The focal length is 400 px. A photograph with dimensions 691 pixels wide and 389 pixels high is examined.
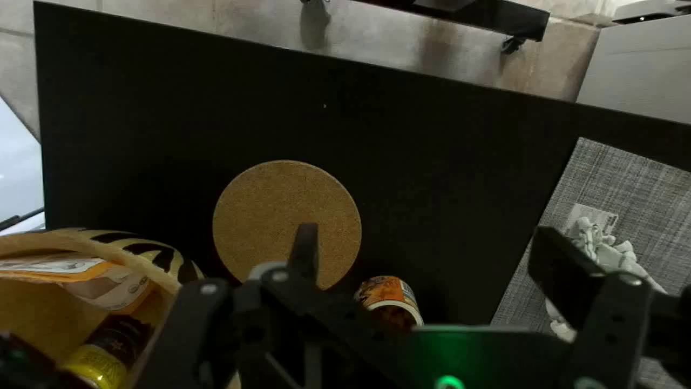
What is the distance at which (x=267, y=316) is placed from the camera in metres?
0.113

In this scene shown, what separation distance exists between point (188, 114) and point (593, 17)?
127.3 centimetres

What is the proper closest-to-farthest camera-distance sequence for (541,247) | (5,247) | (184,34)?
1. (541,247)
2. (5,247)
3. (184,34)

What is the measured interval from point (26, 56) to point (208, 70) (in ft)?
3.643

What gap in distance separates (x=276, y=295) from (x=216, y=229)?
0.409 metres

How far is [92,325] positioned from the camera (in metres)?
0.499

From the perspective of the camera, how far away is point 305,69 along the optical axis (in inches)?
17.43

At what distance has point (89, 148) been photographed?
0.467 metres

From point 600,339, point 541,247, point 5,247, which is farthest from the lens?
point 5,247

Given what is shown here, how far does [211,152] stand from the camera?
47.0 cm

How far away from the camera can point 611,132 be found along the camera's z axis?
1.535 feet

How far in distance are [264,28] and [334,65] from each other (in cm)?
86.7

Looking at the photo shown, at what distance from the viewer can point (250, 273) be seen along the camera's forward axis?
1.661 feet

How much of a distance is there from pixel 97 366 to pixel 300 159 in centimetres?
29.3

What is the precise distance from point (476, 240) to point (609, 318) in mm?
432

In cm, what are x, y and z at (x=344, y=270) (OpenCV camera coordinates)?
(-0.4, 9.6, 51.0)

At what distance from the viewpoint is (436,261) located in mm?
517

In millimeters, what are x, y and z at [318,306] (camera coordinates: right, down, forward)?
(-7, 26, 94)

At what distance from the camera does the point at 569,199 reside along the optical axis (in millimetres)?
495

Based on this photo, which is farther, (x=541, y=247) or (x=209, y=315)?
(x=541, y=247)

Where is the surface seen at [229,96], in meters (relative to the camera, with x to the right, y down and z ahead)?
(-0.135, -0.113, 0.450)

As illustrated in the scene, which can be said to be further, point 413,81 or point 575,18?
point 575,18
